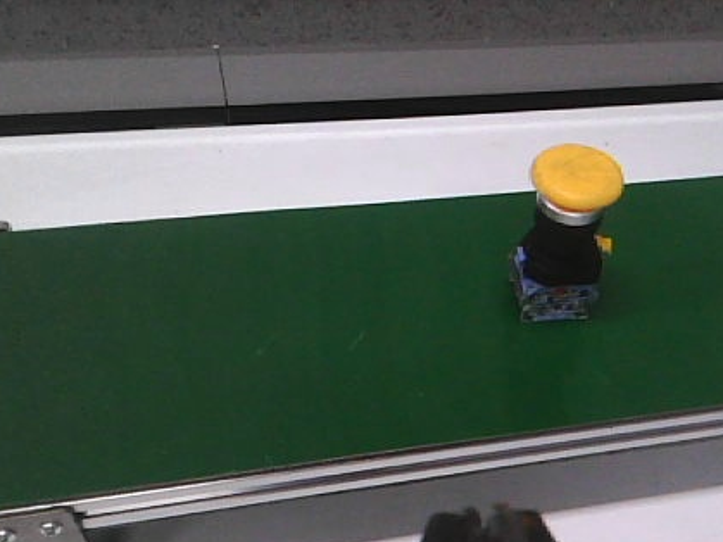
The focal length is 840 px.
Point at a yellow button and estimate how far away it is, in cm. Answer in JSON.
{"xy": [578, 178], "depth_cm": 33.6}
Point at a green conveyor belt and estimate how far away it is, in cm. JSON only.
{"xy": [107, 359], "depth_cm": 35.0}
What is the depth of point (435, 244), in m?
0.411
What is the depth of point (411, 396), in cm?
35.2
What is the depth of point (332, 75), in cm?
55.2
